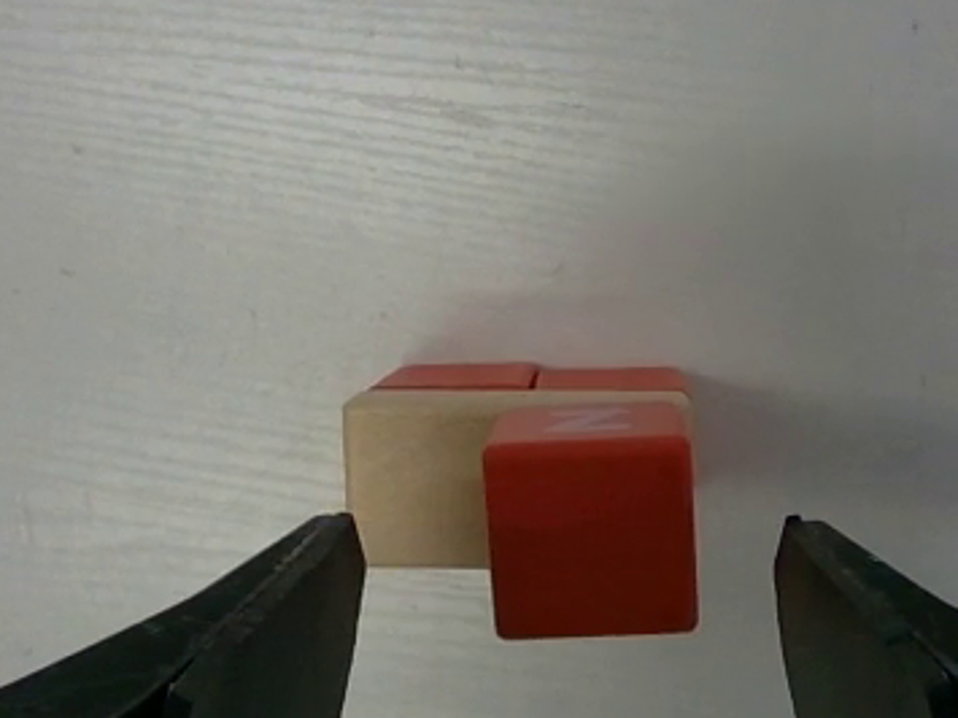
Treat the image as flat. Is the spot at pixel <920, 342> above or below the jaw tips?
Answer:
above
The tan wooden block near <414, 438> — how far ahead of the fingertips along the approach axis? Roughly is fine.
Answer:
3 cm
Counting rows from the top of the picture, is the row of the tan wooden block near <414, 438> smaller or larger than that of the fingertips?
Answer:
smaller
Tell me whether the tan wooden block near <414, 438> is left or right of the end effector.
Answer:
left
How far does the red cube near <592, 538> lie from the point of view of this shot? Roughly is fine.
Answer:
15 cm
